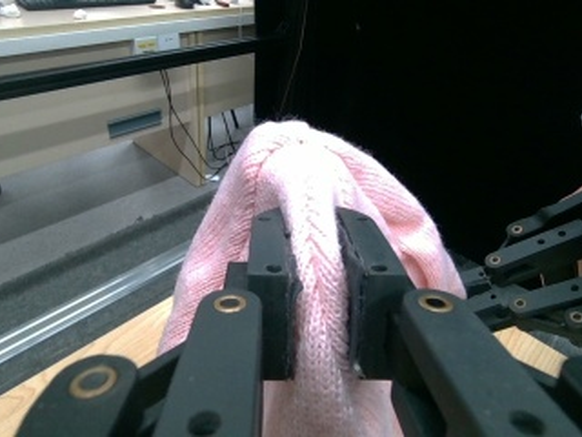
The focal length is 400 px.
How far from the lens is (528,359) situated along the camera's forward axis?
51.3 centimetres

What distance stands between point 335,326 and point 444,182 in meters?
1.35

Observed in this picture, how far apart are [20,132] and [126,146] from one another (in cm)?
85.4

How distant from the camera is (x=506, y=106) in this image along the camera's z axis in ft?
3.65

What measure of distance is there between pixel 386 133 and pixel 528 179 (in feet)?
1.53

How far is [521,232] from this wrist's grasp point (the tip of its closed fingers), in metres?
0.16

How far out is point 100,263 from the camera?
52.63 inches

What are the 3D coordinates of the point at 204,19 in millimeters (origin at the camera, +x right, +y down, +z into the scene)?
(-301, -691, 1343)

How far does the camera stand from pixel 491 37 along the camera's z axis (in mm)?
1060

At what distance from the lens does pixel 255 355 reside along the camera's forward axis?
58 mm

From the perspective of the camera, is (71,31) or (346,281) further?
(71,31)

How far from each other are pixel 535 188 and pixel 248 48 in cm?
94.3

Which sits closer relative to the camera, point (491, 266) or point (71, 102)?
point (491, 266)

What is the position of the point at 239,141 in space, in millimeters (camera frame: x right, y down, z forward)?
(-284, -419, 2121)

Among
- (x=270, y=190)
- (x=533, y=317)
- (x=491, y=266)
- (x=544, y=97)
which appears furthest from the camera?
(x=544, y=97)

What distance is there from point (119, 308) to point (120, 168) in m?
0.83

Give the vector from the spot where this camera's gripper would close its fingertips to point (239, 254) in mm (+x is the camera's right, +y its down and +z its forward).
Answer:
(-23, 6, 28)

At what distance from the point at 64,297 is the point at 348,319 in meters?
1.36

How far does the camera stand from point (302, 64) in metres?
1.37

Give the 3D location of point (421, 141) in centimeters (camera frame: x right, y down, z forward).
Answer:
(43.0, -25.7, 133.3)

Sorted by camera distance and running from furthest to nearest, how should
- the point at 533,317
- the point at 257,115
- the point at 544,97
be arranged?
the point at 257,115, the point at 544,97, the point at 533,317

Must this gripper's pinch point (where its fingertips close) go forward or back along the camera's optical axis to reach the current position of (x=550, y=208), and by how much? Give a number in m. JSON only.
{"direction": "forward", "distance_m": 0.099}

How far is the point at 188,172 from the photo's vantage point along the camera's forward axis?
1.78 metres

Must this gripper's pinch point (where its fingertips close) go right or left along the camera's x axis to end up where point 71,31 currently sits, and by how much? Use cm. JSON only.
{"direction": "left", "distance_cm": 62.5}

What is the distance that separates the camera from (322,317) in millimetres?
85

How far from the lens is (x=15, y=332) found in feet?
3.56

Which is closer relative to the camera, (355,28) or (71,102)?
(71,102)
